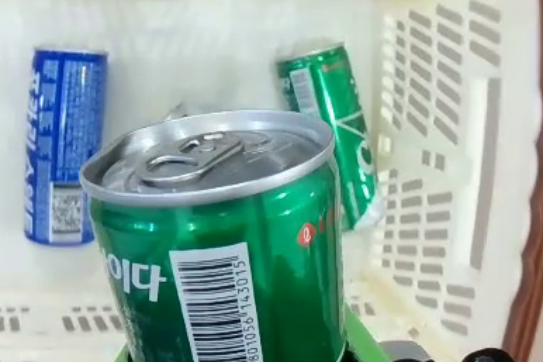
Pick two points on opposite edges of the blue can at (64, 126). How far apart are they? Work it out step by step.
Real size: about 13.0 cm
Endpoints: (55, 245), (70, 51)
Size in pixels = sqrt((70 - 55)^2 + (245 - 51)^2) = 195 px
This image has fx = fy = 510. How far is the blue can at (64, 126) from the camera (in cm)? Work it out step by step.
Depth = focal length * real size / size in pixels = 510 * 13.0 / 195 = 34.0 cm
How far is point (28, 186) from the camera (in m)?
0.334
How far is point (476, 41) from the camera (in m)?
0.254
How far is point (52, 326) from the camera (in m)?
0.340
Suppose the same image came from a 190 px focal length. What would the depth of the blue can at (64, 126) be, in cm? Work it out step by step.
Depth = focal length * real size / size in pixels = 190 * 13.0 / 195 = 12.7 cm
